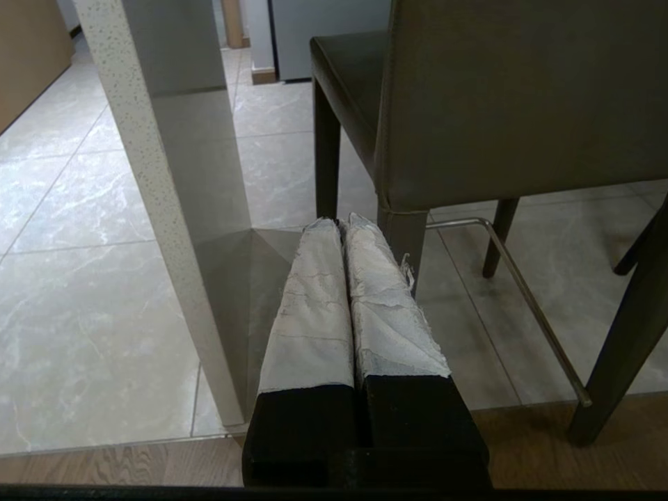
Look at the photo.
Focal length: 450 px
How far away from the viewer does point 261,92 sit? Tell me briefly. The range from the camera to point 261,92 is 2.100 metres.
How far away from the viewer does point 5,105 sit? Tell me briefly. The range from the camera to point 5,105 is 1.893 metres.
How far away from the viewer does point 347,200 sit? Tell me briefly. The range from the camera to point 347,200 is 1.412 metres.
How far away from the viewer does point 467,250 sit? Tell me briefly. The range from the camera to point 467,250 is 1.213 metres.
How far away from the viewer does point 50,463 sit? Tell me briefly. The range from the camera to point 50,463 is 0.772 metres.
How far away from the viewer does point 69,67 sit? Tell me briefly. The range from the camera to point 69,67 is 2.494 metres.
